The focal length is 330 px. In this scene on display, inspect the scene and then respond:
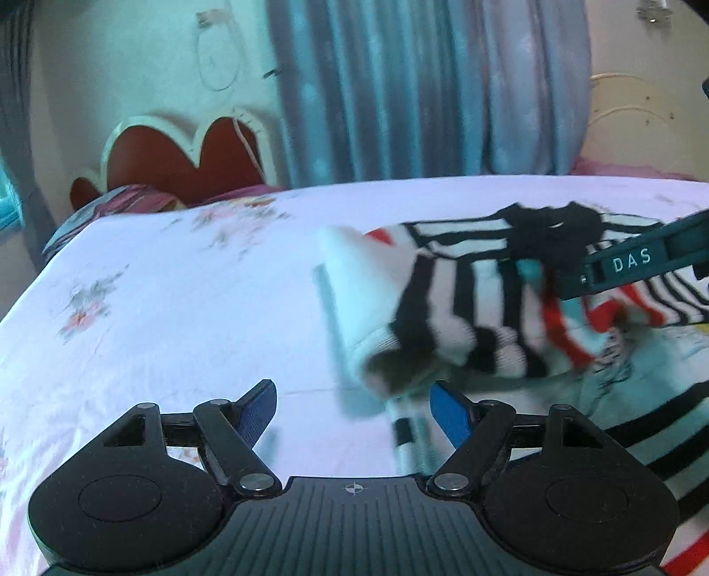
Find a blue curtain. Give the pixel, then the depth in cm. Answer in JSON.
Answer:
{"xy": [422, 89], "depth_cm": 119.1}

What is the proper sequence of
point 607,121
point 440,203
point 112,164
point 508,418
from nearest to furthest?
point 508,418
point 440,203
point 607,121
point 112,164

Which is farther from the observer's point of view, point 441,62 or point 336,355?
point 441,62

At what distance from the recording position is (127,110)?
125.6 cm

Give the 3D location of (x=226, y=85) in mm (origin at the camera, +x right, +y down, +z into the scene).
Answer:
(-601, -1046, 1235)

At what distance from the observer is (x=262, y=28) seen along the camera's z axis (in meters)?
1.037

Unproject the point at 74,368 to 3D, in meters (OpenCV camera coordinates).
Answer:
(-0.273, 0.061, 0.235)

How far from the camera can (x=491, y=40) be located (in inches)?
38.26

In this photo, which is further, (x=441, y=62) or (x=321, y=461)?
(x=441, y=62)

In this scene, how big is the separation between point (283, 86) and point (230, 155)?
0.431m

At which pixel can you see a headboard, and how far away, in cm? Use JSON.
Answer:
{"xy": [186, 156], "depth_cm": 139.6}

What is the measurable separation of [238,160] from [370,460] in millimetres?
1596

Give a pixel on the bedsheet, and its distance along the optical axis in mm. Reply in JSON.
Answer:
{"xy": [178, 319], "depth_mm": 280}

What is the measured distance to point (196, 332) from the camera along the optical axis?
264 millimetres

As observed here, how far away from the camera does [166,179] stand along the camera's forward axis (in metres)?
1.448

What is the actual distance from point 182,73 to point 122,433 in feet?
5.928

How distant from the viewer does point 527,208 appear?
1.192 ft

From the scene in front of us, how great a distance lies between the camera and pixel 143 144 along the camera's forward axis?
1.335m

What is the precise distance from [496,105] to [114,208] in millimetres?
1640

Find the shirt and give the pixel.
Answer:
[470, 311]

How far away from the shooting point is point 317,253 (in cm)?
34.6
